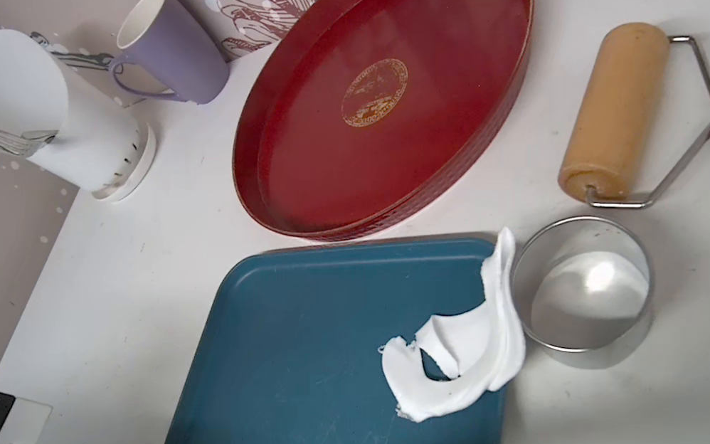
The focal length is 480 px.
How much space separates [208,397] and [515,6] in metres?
0.385

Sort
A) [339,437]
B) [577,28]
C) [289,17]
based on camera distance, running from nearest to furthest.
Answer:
[339,437] → [577,28] → [289,17]

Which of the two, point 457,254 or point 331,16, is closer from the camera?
point 457,254

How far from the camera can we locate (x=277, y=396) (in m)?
0.342

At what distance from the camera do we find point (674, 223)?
251 millimetres

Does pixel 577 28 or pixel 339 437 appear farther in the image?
pixel 577 28

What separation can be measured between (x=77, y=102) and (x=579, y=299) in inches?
22.58

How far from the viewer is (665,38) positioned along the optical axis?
0.925ft

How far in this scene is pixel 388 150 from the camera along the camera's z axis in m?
0.408

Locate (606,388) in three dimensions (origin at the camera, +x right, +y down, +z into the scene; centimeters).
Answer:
(13.0, 8.0, 22.8)

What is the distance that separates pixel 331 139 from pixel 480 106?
14.7cm

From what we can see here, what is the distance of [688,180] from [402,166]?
19.7 centimetres

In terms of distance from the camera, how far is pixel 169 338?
0.462 metres

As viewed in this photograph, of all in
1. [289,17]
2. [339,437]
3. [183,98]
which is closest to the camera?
[339,437]

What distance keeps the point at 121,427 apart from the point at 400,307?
0.985 ft

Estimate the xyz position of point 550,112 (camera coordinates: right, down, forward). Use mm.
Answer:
(137, -69, 337)

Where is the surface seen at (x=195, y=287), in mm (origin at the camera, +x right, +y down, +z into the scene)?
(-154, 63, 477)

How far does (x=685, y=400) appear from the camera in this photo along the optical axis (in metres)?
0.207

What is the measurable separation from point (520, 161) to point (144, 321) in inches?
15.48

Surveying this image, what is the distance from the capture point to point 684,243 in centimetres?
24.3

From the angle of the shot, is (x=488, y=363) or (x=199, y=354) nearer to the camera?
(x=488, y=363)

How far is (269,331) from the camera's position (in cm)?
38.1

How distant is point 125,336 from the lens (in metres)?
0.503
